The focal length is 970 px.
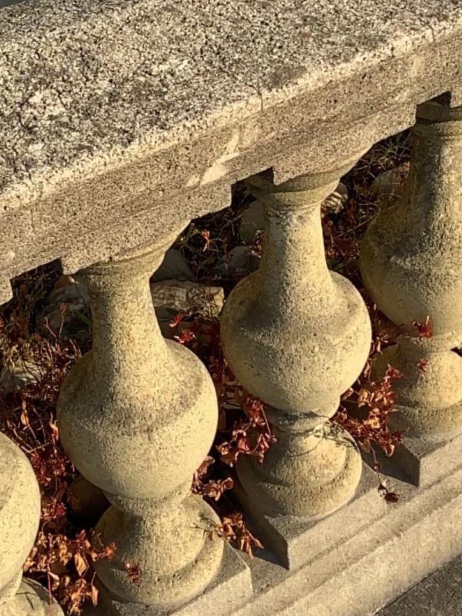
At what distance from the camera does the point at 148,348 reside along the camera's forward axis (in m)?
1.16

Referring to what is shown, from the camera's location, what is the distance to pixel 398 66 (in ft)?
3.07

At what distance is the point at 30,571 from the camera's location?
4.30 ft

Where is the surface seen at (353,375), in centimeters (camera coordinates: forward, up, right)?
(138, -9, 17)

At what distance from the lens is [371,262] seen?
4.71 ft

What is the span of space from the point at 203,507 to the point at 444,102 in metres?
0.65

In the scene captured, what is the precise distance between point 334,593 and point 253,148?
33.9 inches

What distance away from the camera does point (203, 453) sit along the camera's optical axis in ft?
4.15

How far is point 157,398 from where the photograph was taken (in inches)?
45.9

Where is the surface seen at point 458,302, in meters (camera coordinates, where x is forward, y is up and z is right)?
(1.40, 0.01, 0.32)

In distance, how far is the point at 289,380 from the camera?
1.30 metres

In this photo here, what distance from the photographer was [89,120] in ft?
2.59

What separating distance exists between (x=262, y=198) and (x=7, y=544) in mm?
496

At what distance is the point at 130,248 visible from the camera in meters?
1.00

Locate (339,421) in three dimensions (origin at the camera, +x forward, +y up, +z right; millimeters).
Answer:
(1445, -163, 157)
